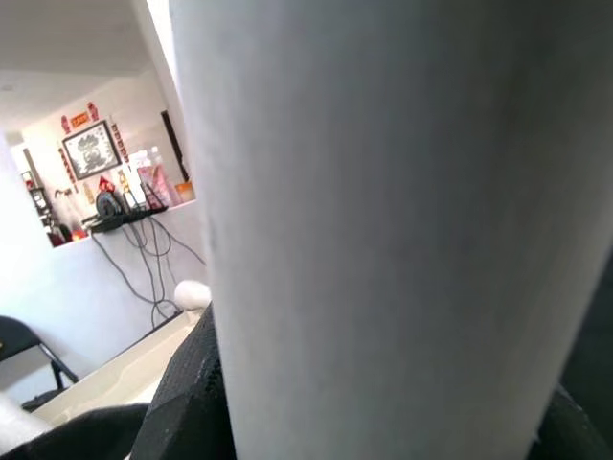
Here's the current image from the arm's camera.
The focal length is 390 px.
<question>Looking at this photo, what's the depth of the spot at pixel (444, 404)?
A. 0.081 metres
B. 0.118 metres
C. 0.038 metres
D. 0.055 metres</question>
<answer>D.</answer>
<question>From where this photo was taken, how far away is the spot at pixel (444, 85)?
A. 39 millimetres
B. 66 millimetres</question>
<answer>A.</answer>
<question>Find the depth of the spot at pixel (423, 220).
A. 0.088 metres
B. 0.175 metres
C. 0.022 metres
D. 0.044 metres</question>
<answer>D.</answer>
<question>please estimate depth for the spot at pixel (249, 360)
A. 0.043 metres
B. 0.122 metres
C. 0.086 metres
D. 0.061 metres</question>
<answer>D.</answer>
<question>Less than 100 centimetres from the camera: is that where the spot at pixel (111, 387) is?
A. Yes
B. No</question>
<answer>A.</answer>
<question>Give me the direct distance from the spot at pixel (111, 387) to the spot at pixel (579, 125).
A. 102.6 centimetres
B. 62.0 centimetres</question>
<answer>B.</answer>
